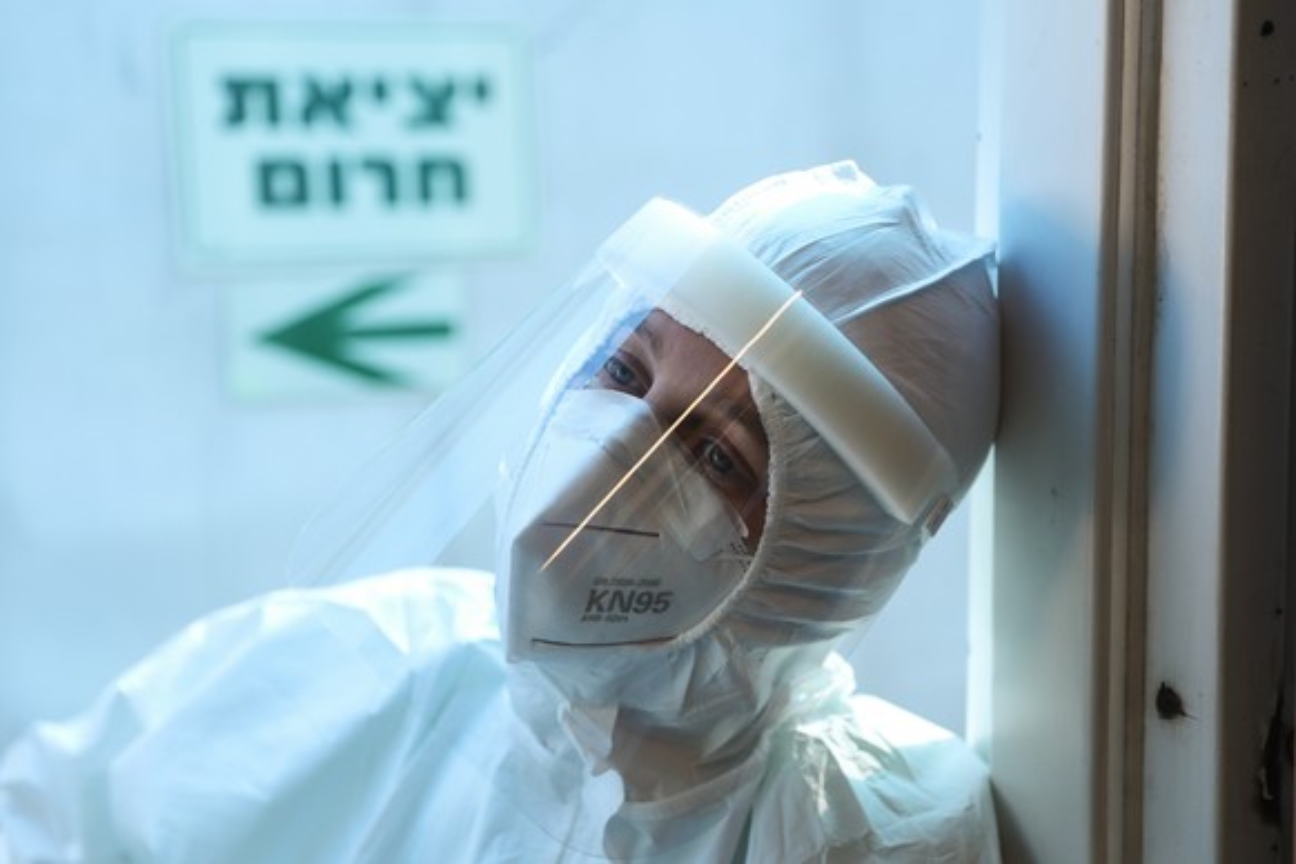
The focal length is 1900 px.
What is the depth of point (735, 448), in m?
1.09
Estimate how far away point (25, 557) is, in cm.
144.6
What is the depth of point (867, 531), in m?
1.11
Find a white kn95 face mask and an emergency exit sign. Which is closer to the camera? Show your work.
White kn95 face mask: at (611, 535), depth ≈ 107.7 cm
Emergency exit sign: at (348, 141), depth ≈ 149.1 cm
Compare the depths: 107.7 < 149.1
Answer: white kn95 face mask
